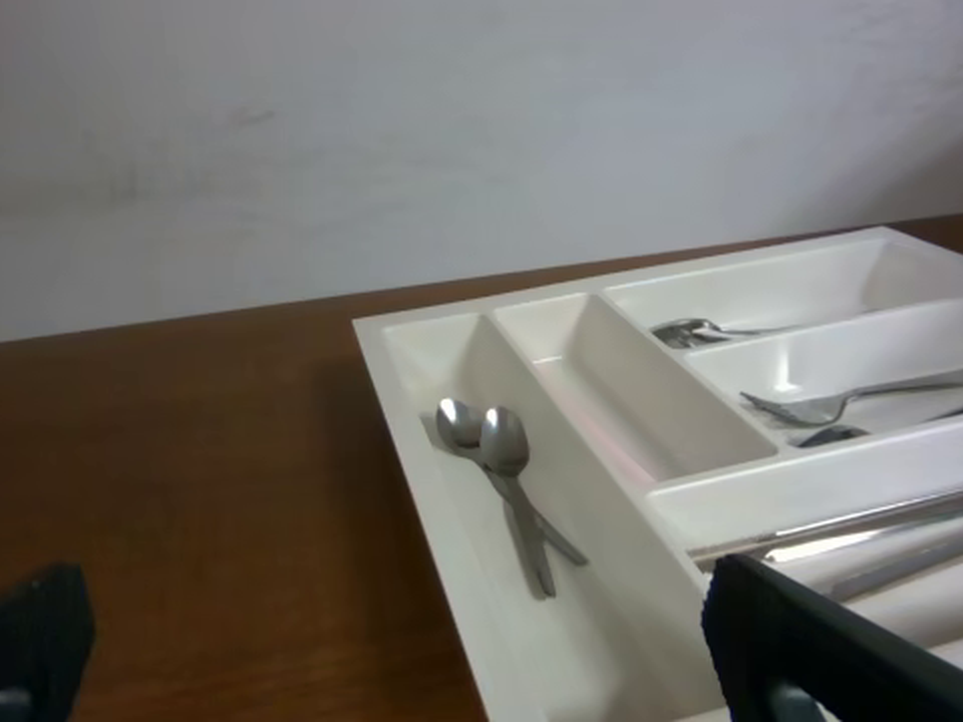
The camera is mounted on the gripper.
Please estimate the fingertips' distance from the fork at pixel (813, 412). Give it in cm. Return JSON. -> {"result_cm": 38.9}
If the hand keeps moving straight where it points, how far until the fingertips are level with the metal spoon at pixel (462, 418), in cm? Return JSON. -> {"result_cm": 27.3}
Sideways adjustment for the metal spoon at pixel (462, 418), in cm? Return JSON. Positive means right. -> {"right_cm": 3.6}
